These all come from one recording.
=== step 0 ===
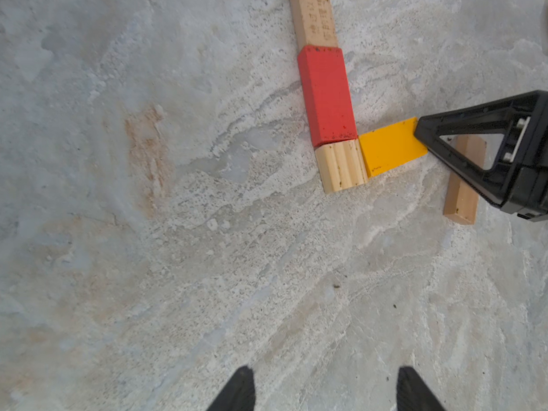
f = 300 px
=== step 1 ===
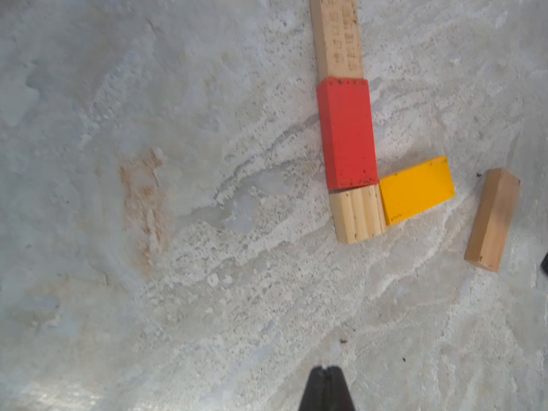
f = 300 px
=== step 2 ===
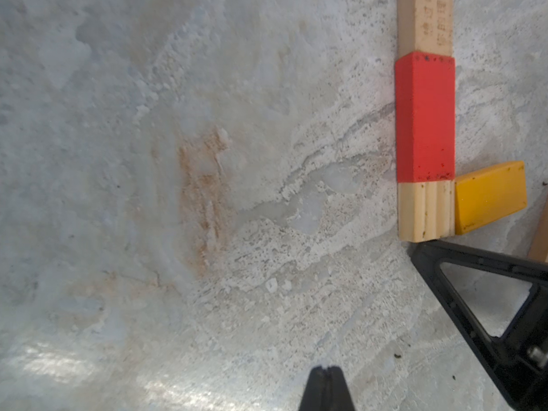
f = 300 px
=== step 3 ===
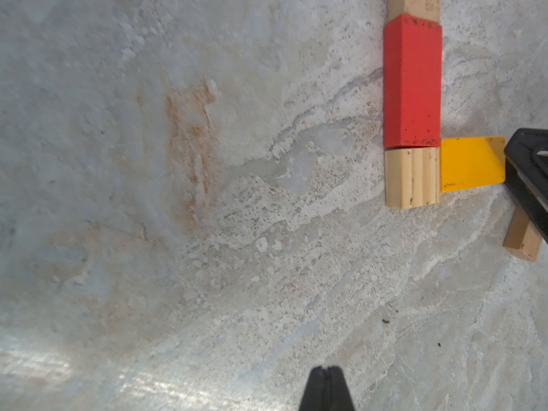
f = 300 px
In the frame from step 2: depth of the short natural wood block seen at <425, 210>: 5.7 inches
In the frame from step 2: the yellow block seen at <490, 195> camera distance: 6.2 inches
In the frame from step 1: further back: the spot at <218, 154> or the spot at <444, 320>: The spot at <444, 320>
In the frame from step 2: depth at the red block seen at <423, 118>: 5.6 inches
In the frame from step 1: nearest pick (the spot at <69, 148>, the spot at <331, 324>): The spot at <69, 148>
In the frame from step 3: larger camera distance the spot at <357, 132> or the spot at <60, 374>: The spot at <357, 132>
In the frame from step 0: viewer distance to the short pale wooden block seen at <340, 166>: 7.7 inches
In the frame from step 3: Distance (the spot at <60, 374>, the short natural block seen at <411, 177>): 6.6 inches
